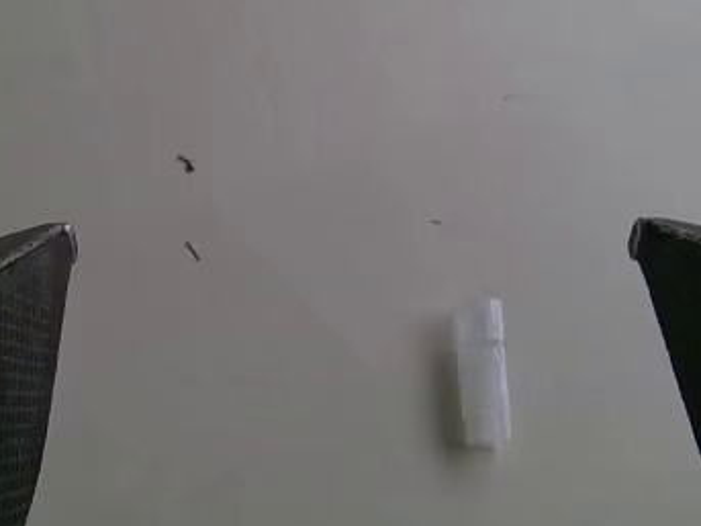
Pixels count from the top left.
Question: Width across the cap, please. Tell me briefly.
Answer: Measured across, the cap comes to 1.0 centimeters.

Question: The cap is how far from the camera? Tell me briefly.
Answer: In this image, the depth of the cap is roughly 17.3 centimeters.

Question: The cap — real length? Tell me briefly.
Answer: In the real world, the longest dimension of the cap is about 3.2 centimeters.

